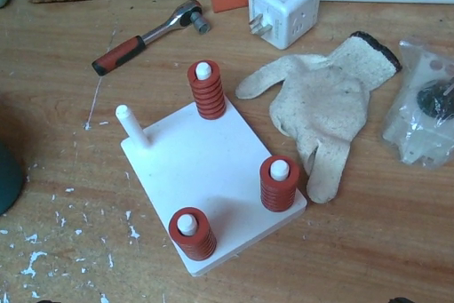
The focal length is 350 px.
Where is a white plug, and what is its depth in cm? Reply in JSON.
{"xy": [283, 11], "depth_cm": 35.0}
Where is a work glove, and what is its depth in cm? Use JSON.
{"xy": [319, 108], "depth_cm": 32.7}
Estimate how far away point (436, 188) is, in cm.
31.0
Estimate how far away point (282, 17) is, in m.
0.355
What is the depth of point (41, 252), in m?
0.332
